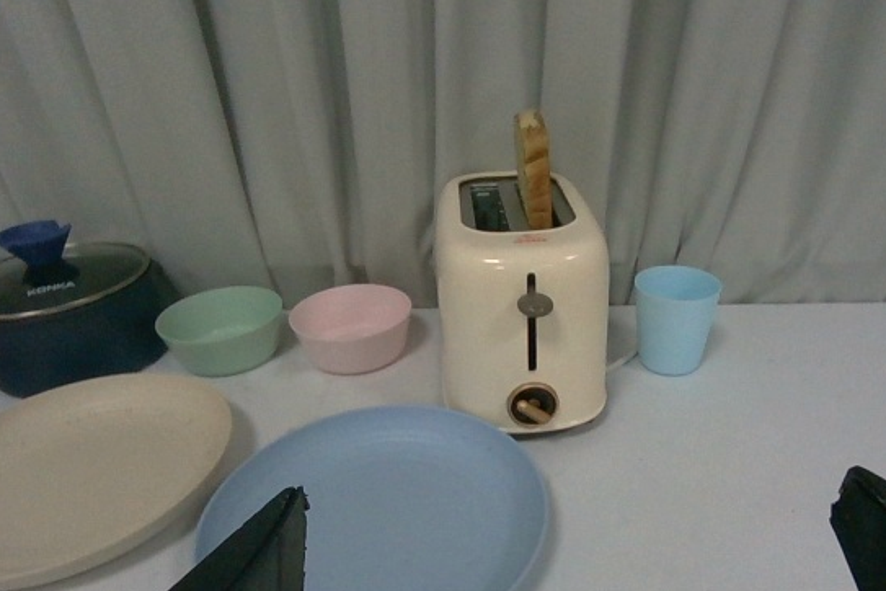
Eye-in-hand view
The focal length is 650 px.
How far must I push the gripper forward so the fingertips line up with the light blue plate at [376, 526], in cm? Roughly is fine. 24
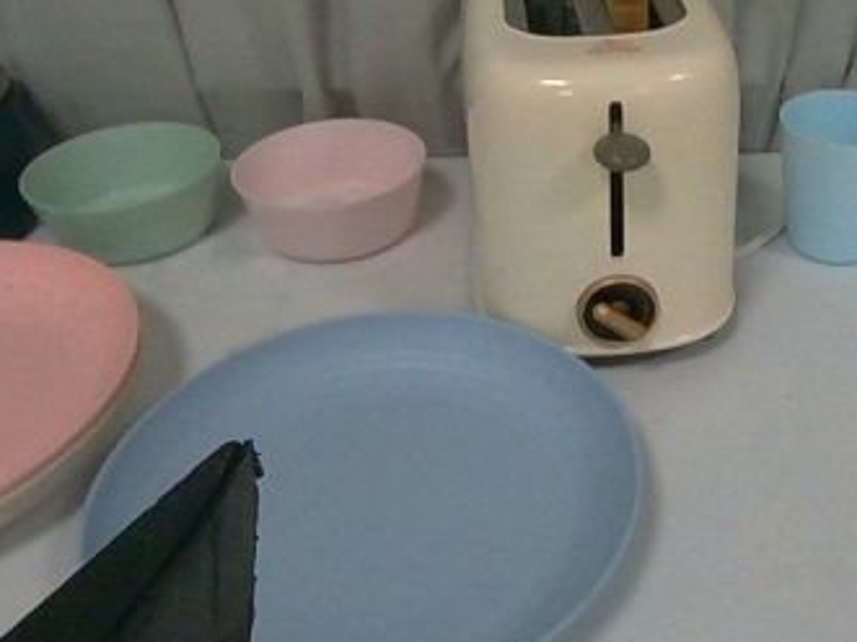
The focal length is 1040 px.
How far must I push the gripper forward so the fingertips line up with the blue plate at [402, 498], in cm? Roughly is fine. 25
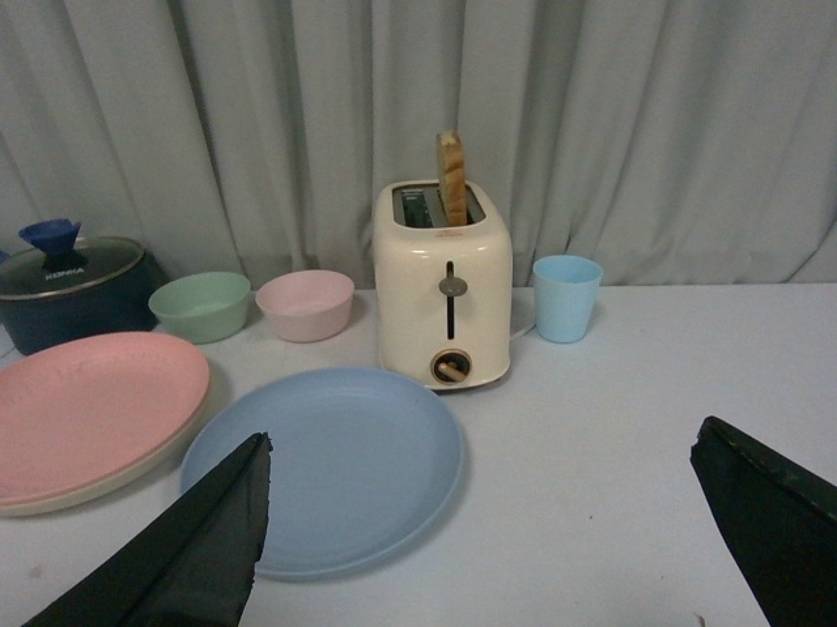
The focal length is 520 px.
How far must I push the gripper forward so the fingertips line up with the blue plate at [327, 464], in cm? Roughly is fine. 24
